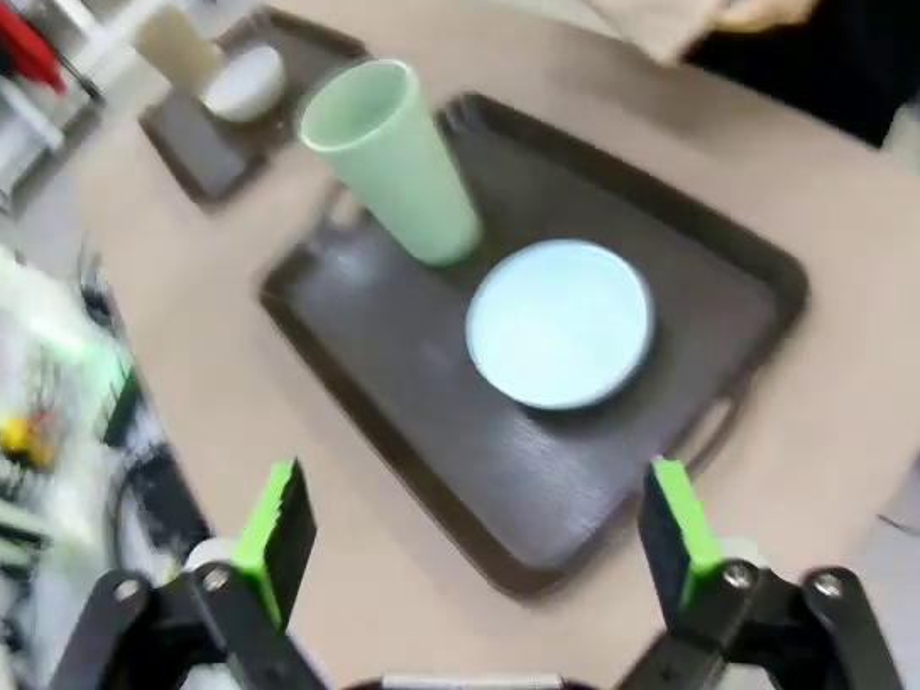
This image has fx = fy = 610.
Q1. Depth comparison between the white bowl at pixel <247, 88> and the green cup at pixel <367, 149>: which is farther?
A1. The white bowl, by depth.

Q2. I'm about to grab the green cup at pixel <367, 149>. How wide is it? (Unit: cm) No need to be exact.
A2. That'd be about 7 centimeters.

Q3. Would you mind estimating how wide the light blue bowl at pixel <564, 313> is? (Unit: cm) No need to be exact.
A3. About 12 centimeters.

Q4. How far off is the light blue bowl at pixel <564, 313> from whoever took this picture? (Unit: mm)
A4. I'd say 388 millimeters.

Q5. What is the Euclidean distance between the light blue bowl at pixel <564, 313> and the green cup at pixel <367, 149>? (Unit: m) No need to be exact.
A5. Somewhere around 0.16 meters.

